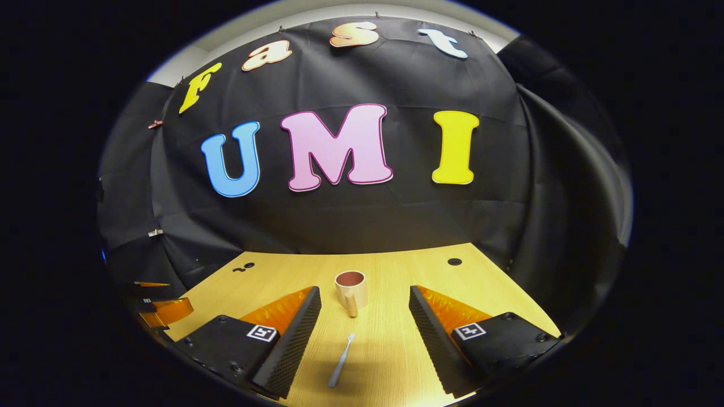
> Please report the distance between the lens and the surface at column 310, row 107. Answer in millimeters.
Approximately 503 mm.
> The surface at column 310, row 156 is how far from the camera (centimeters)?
Approximately 56.9 cm.
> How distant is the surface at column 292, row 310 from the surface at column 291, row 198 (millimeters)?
About 586 mm, straight-line.
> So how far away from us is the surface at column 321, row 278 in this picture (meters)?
0.580 m or so.
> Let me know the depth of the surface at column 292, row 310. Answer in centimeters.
10.0 cm.
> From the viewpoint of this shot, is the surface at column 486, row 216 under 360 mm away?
no
